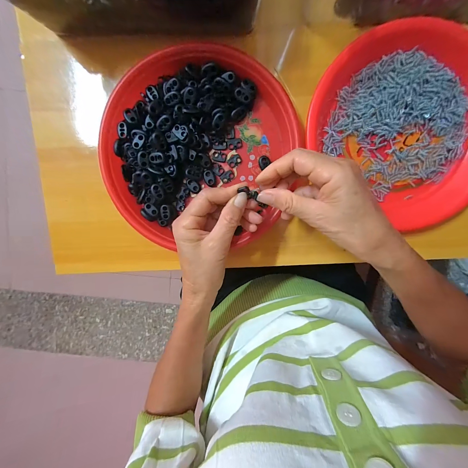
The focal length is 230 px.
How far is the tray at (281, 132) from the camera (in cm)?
28.7
